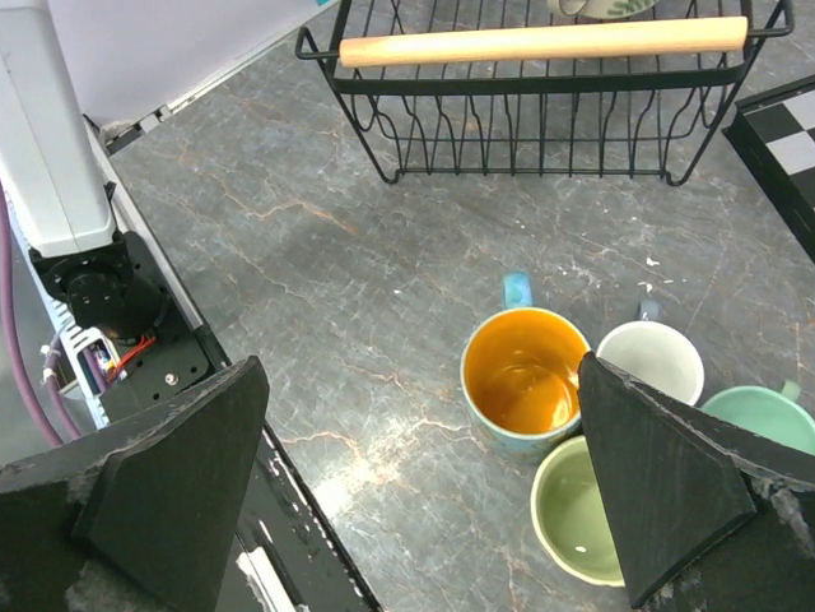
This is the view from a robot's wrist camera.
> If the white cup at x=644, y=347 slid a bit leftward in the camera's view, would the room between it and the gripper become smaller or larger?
smaller
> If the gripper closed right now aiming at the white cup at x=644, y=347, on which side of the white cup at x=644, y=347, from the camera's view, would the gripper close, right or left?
left
